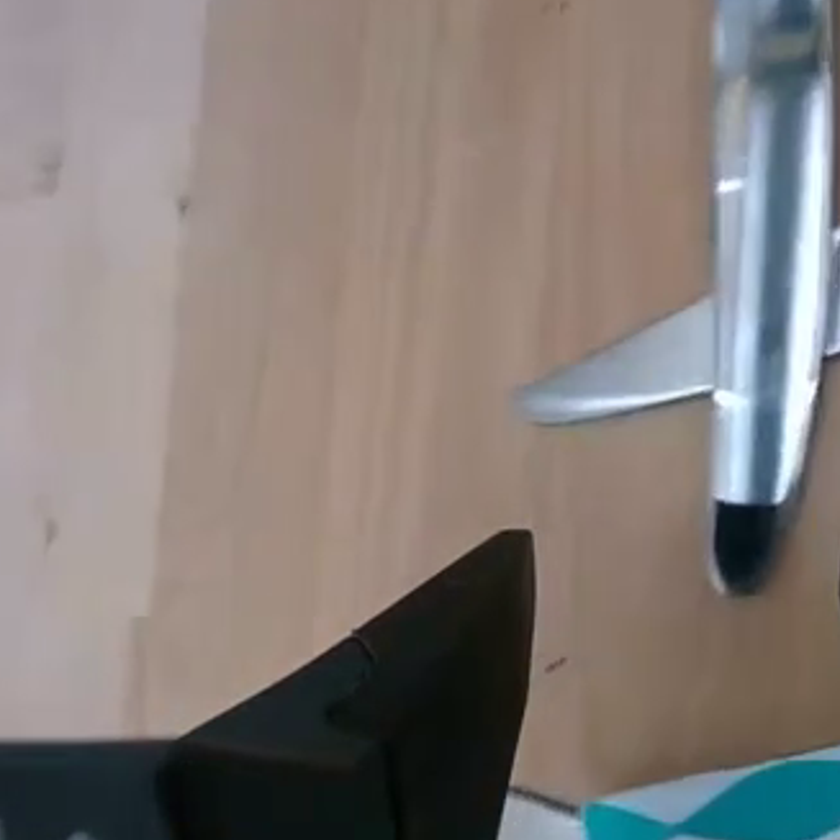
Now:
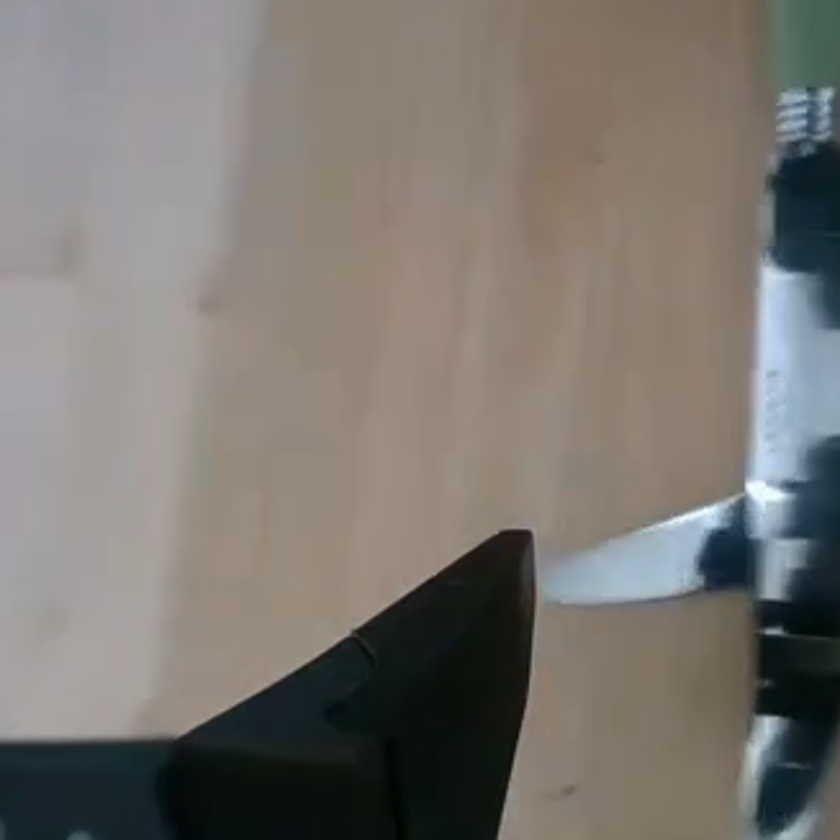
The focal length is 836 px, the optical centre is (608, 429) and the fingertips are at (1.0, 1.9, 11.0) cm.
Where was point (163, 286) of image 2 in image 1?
[140, 192]
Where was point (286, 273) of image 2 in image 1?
[256, 161]
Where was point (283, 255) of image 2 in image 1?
[253, 144]
